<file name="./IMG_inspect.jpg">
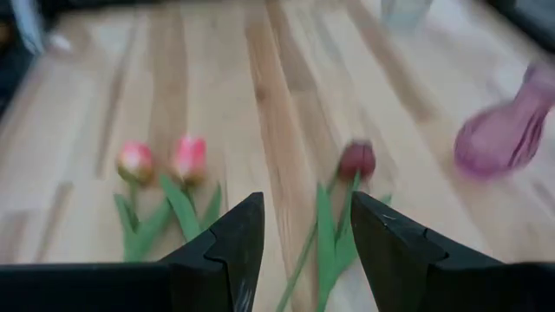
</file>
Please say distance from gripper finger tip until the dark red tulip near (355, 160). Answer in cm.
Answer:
17.9
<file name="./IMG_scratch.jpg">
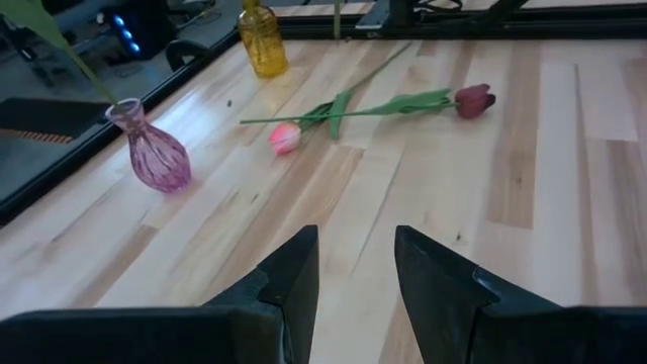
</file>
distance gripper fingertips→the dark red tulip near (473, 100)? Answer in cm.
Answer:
33.6
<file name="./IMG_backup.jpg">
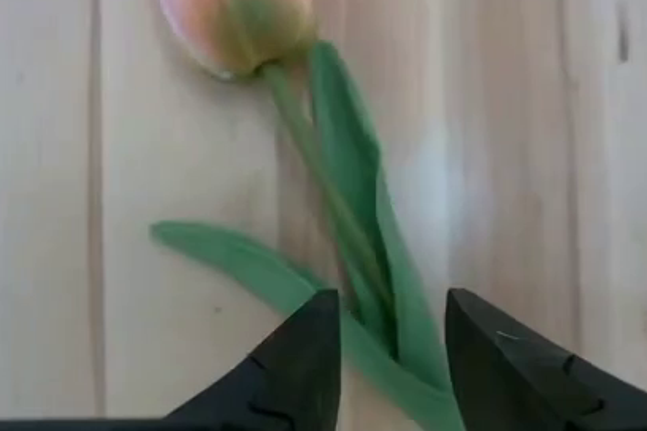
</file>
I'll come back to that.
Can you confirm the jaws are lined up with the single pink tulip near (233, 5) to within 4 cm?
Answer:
no
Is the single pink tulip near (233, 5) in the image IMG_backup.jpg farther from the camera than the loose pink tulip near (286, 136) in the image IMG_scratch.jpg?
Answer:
no
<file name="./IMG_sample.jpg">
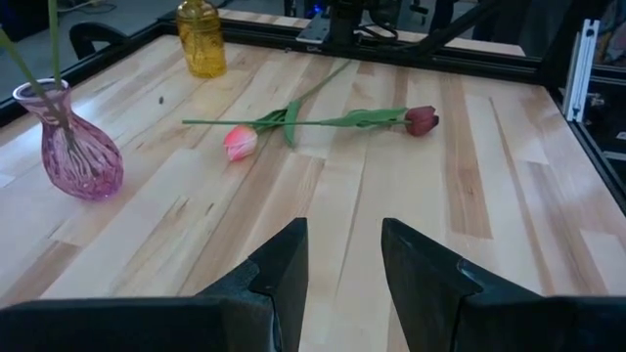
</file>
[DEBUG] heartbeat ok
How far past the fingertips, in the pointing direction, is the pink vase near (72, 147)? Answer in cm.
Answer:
16.7
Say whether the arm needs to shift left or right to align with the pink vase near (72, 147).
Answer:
left
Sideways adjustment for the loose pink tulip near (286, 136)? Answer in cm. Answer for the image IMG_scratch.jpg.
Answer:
left: 6.1
